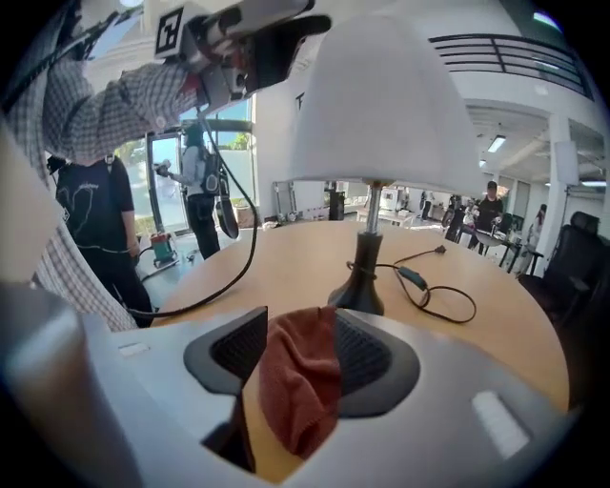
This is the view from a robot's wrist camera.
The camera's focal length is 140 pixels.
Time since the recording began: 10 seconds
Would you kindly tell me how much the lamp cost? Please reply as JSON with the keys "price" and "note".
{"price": null, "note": "I'm sorry, but the price can't be told from the photo."}
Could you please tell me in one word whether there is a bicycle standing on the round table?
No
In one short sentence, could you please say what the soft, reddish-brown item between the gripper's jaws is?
It appears to be a piece of cloth.
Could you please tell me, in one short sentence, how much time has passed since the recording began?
10 seconds have passed since the recording began.
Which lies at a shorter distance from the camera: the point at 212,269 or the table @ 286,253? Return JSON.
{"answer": "point at 212,269"}
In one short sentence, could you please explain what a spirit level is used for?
A spirit level is used to check whether a surface is perfectly horizontal or vertical.
